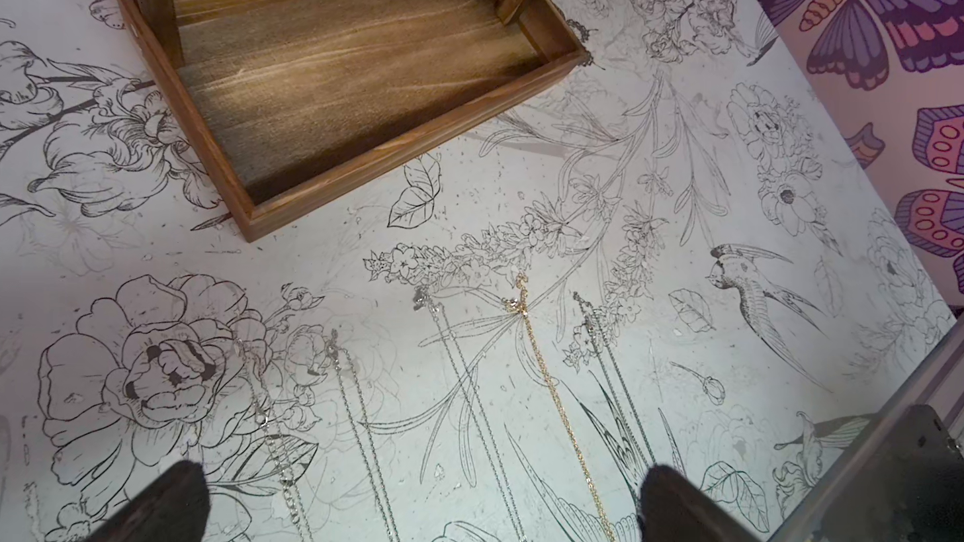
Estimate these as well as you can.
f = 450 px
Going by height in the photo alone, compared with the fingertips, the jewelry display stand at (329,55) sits higher.
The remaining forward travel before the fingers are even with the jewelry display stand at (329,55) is 0.284 meters.
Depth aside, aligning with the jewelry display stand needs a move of 0.070 meters left and 0.051 meters up.
